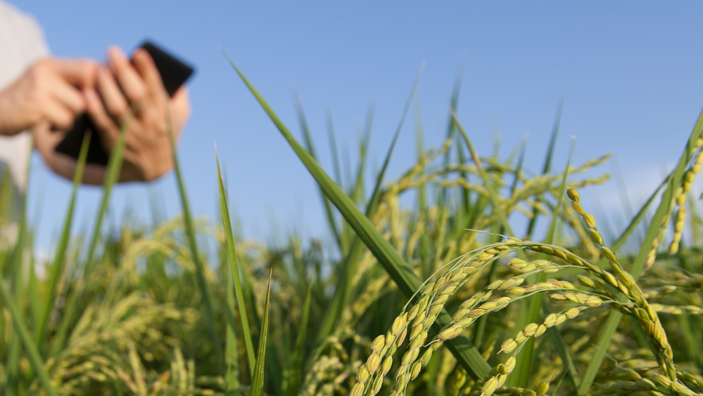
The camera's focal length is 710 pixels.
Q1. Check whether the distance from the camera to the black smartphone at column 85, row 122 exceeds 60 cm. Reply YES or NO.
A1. YES

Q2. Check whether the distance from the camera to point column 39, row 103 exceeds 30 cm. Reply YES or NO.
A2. YES

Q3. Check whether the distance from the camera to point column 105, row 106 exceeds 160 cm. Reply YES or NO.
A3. NO

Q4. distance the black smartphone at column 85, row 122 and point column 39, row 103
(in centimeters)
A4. 7.7 cm

